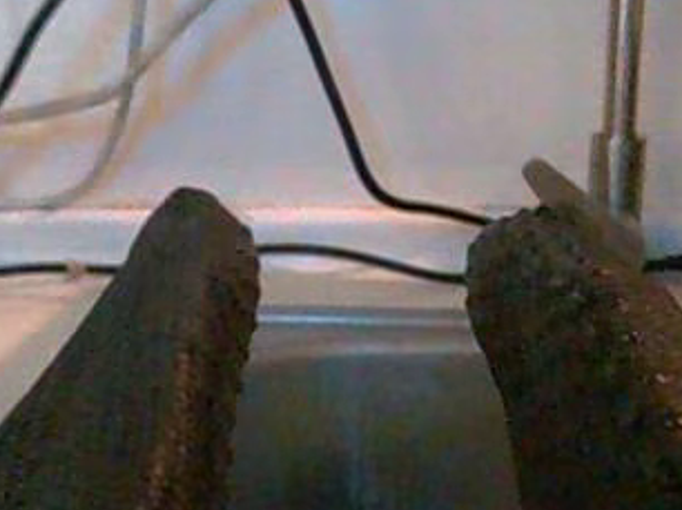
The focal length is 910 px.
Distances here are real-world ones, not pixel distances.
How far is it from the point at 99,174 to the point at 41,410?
0.48 m

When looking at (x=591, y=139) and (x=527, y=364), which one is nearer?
(x=527, y=364)

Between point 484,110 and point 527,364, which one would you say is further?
point 484,110

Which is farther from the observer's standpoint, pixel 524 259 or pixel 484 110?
pixel 484 110

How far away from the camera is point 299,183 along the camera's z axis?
0.52m

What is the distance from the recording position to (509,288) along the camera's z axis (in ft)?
0.31

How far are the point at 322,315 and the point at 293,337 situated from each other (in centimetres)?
2.3

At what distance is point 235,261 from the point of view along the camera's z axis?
0.09 metres

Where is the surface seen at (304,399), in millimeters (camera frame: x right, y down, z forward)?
(-19, 70, 443)

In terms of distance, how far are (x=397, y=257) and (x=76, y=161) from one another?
199 millimetres

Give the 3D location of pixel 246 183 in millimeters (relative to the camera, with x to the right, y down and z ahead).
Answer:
(-56, -43, 523)

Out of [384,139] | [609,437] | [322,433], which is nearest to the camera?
[609,437]

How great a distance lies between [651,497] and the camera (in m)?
0.07

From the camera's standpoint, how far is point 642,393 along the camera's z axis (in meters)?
0.07

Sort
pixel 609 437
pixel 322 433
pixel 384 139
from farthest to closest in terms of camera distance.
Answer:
1. pixel 384 139
2. pixel 322 433
3. pixel 609 437

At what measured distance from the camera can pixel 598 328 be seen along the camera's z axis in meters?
0.08

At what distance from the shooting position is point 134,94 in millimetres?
504

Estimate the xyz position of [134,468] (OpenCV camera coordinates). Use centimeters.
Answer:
(-1.4, 1.5, 6.3)

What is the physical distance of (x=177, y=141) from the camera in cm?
51.7

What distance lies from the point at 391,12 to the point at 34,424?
0.45m

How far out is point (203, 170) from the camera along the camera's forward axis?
52.2cm

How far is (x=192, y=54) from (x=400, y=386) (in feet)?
0.71

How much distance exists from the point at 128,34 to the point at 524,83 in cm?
22.5
